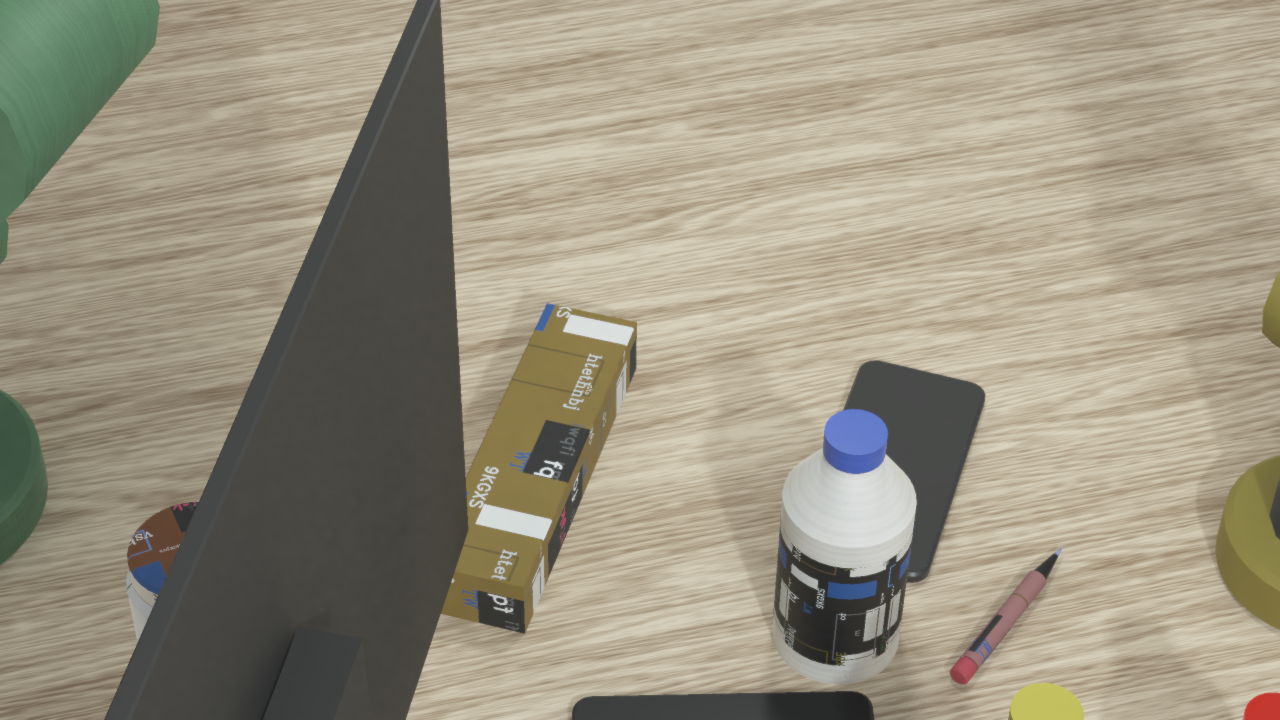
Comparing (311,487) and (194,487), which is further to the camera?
(194,487)

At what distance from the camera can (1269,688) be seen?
1.302 metres

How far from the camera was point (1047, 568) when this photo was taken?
134.6 cm

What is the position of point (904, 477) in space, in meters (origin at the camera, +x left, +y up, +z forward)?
(-0.128, -0.057, 1.249)

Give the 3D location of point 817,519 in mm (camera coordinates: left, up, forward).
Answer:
(-85, -76, 1230)

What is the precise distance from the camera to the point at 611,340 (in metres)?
1.421

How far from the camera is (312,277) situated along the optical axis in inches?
36.37

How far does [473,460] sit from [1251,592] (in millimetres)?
418

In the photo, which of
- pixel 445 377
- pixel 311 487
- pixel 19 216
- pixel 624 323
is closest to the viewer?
pixel 311 487

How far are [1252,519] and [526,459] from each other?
1.242 ft

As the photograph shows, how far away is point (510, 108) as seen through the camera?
1624mm

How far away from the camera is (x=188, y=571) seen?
2.706 ft

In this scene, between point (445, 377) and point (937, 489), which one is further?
point (937, 489)

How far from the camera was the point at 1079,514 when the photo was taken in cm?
138.5

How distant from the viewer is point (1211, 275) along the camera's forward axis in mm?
1521

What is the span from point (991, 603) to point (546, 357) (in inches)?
10.85

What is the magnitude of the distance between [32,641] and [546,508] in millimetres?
270

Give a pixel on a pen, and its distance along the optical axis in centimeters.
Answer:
[1002, 621], 131.7 centimeters
